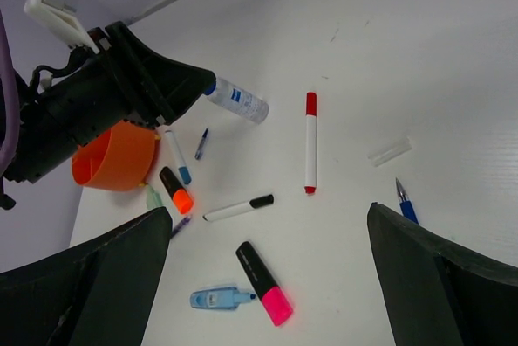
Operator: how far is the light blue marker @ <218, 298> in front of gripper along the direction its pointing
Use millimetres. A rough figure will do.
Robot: 69 millimeters
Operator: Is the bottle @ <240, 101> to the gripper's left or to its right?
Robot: left
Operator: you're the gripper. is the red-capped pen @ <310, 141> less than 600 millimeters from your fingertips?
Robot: yes
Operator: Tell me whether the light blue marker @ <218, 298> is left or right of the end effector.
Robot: left
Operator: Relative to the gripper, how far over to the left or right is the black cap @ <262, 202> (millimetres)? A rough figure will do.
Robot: left 17 millimeters
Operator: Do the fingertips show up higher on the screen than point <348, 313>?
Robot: yes
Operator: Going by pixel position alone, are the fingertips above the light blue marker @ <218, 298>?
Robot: yes
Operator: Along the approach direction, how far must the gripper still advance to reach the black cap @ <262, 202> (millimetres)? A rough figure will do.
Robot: 159 millimeters
